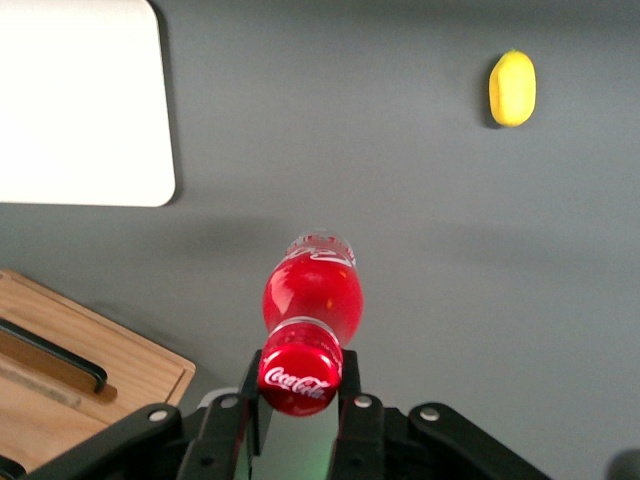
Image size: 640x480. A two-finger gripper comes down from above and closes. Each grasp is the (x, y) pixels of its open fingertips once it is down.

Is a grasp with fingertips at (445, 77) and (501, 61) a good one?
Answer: No

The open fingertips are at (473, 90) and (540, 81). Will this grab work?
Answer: Yes

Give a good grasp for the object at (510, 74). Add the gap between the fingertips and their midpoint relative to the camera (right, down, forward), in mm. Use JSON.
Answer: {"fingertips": [[475, 94], [539, 87]], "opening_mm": 78, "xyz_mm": [224, -184, 470]}

